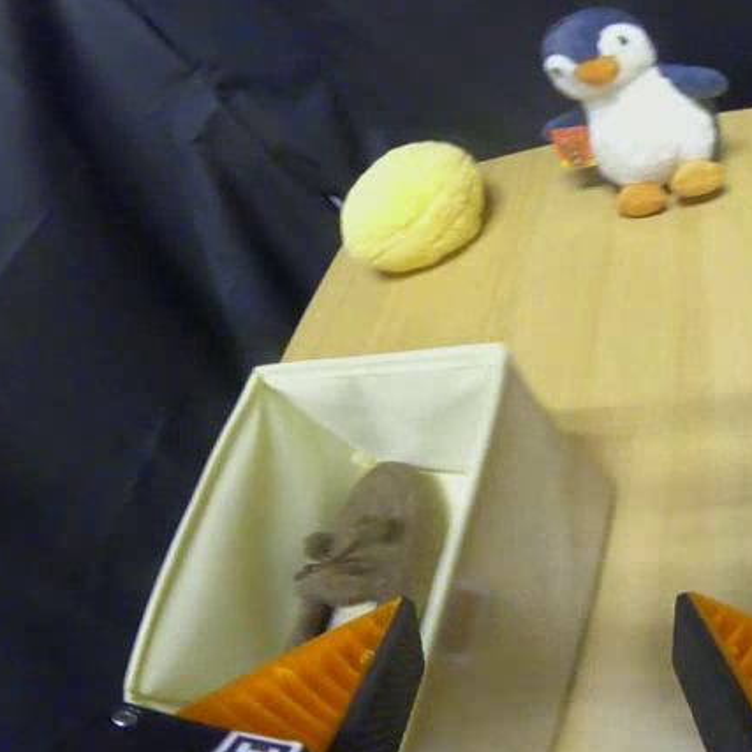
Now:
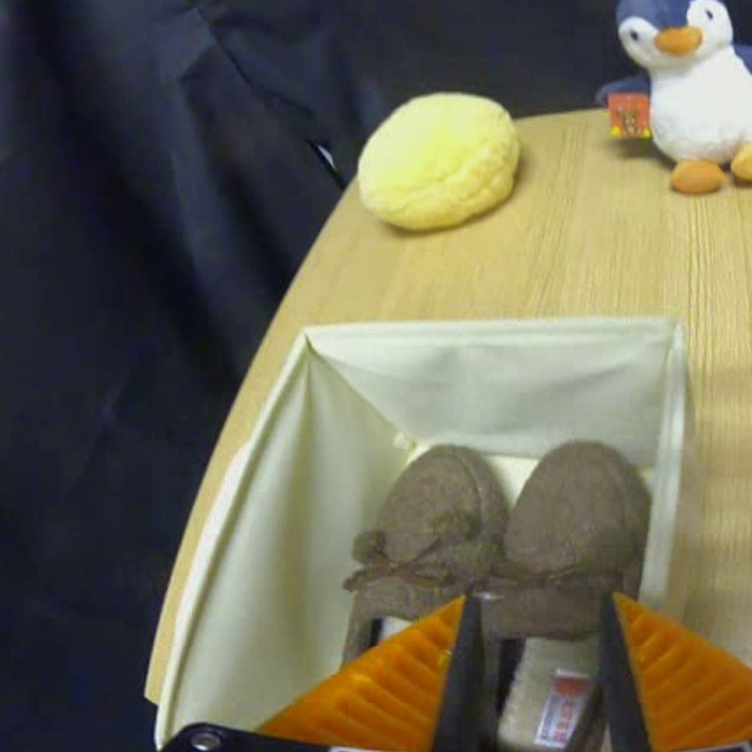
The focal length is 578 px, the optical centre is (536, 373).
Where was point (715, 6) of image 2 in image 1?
[631, 30]
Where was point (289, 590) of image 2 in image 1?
[249, 583]
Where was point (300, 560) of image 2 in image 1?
[261, 561]
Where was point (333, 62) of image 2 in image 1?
[335, 116]
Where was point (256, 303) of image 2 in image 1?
[273, 346]
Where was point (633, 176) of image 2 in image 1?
[589, 205]
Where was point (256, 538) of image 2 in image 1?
[217, 537]
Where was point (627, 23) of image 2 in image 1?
[550, 60]
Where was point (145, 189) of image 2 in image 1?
[174, 244]
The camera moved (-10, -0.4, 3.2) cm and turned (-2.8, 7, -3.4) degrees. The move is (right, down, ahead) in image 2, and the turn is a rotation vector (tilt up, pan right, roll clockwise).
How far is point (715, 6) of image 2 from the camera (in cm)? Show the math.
Same point in image 1: (631, 30)
Lens distortion: too large to triangulate
Estimated depth ≈ 38.3 cm
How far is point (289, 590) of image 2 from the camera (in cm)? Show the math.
Same point in image 1: (249, 583)
Lens distortion: too large to triangulate
Estimated depth ≈ 26.6 cm
